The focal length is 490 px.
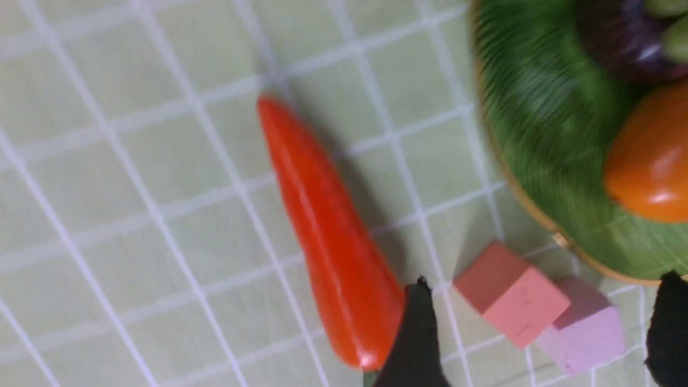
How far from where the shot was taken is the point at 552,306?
0.26 meters

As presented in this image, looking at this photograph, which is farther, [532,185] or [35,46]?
[532,185]

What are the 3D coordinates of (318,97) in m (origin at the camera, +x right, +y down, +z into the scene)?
(-0.018, -0.053, 0.243)

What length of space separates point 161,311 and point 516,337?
183 mm

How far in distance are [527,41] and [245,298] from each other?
0.654ft

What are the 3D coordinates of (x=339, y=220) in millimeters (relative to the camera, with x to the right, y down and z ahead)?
(-8, 9, 244)

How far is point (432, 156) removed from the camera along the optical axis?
0.874 feet

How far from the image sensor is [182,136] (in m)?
0.23

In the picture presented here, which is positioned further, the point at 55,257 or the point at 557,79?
the point at 557,79

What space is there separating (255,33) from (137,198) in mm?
95

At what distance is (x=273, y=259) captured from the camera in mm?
254

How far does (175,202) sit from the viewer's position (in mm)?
236

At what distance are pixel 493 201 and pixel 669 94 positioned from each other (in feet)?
0.33

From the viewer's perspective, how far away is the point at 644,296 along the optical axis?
0.32m

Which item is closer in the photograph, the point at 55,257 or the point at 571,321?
the point at 55,257

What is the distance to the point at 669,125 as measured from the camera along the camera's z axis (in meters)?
0.24

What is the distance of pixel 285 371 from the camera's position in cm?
26.8

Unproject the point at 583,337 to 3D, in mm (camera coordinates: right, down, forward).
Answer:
(125, 74, 268)

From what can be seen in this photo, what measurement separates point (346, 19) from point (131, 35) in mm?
99

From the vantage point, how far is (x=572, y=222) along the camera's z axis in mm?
275
